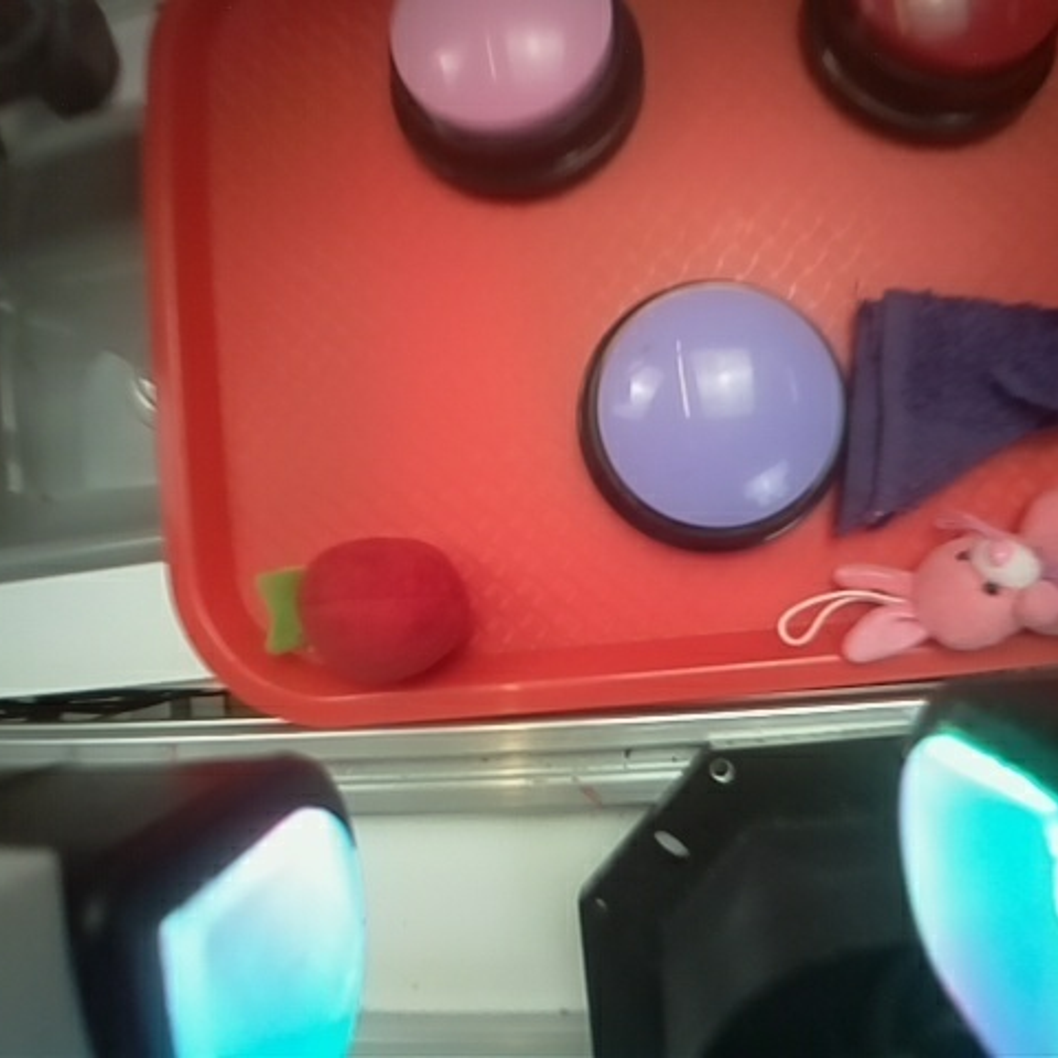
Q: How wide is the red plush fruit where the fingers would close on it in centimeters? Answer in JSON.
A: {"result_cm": 4.2}
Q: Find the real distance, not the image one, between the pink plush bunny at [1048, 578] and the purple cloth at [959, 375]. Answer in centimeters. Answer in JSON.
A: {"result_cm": 6.7}
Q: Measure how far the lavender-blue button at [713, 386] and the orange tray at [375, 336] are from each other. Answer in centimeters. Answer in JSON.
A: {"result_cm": 11.9}
